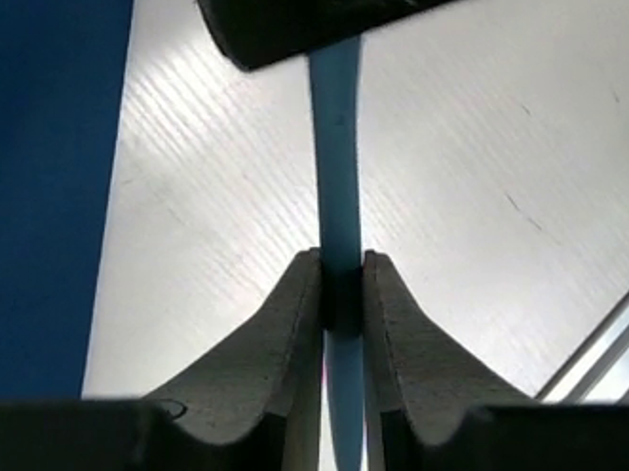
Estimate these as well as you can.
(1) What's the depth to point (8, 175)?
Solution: The camera is separated from point (8, 175) by 29.4 cm.
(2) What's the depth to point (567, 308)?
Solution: The camera is separated from point (567, 308) by 39.5 cm.
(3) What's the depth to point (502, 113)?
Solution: The camera is separated from point (502, 113) by 36.2 cm.
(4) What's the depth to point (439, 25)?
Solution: The camera is separated from point (439, 25) by 34.4 cm.
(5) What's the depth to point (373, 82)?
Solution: The camera is separated from point (373, 82) by 33.7 cm.
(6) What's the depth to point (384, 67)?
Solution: The camera is separated from point (384, 67) by 33.8 cm.
